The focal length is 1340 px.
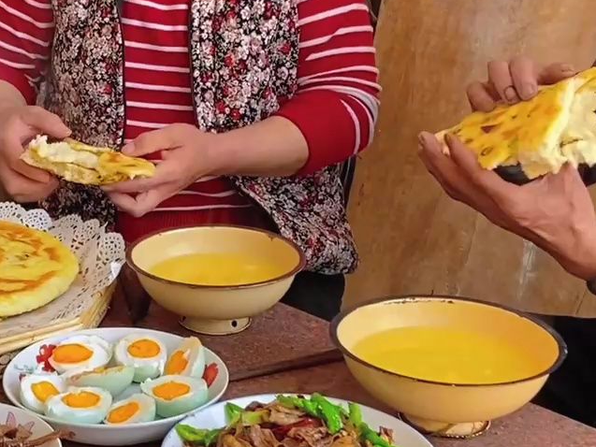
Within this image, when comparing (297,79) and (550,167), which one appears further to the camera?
(297,79)

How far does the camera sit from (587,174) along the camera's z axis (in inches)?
85.7

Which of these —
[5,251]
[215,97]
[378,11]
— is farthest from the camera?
[378,11]

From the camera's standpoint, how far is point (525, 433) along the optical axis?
151 cm

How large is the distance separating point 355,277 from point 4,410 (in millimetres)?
1901

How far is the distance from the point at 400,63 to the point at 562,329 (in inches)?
43.9

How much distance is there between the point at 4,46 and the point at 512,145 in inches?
42.9

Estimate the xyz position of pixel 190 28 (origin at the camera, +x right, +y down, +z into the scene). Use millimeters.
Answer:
(-175, -320, 2202)

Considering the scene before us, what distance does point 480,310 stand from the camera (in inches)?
63.5

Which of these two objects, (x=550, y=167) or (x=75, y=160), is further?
(x=75, y=160)

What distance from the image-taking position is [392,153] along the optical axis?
123 inches

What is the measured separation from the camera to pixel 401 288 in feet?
10.3

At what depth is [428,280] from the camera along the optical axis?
3093 millimetres

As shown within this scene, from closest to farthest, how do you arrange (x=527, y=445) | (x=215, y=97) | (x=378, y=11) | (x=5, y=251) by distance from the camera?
(x=527, y=445) → (x=5, y=251) → (x=215, y=97) → (x=378, y=11)

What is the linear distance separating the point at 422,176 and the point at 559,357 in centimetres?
160

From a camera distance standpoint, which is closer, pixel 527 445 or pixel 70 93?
pixel 527 445

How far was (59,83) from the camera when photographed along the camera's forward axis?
2360 mm

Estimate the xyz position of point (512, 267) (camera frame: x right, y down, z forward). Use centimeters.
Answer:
(44, 9, 299)

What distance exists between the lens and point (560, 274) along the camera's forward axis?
2.96 metres

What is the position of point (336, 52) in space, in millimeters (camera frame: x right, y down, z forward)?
(61, -280, 2231)

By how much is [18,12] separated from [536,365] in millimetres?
1230

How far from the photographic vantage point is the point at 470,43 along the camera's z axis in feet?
9.82

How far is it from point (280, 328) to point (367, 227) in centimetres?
150
